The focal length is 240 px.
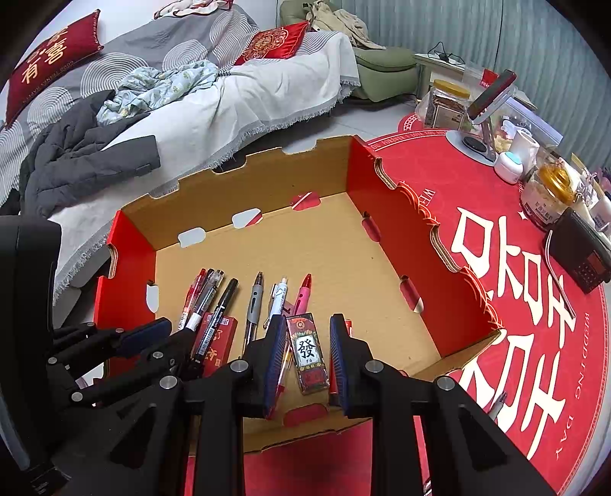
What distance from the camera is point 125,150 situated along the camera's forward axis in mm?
488

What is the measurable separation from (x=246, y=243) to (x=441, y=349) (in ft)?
0.777

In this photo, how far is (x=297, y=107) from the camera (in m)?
0.947

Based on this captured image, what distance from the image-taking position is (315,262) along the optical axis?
0.822ft

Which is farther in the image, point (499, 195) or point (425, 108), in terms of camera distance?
point (425, 108)

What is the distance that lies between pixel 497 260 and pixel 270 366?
12.27 inches

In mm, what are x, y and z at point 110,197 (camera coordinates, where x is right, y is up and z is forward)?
(-614, 199, 519)

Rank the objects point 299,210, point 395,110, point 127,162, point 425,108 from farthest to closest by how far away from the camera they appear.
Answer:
point 395,110, point 425,108, point 127,162, point 299,210

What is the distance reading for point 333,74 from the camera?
96.0 centimetres

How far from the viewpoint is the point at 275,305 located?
0.704ft

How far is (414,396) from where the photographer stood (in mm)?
63

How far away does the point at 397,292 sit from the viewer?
0.225 m

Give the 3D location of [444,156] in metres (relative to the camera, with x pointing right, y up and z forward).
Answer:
(0.264, 0.202, 0.367)

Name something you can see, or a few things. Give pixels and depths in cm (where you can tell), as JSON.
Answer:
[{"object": "stand", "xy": [492, 94]}, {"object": "small patterned box", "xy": [307, 351], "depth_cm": 18.3}, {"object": "black radio", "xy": [584, 256]}, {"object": "red cloth", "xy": [496, 268], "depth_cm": 23.3}, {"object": "loose pen", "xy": [496, 407]}, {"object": "bed", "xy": [193, 98], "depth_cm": 64.6}]

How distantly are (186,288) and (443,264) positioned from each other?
0.846 ft

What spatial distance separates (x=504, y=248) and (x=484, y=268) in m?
0.067

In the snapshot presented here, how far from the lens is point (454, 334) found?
0.533 feet

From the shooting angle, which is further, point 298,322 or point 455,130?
point 455,130
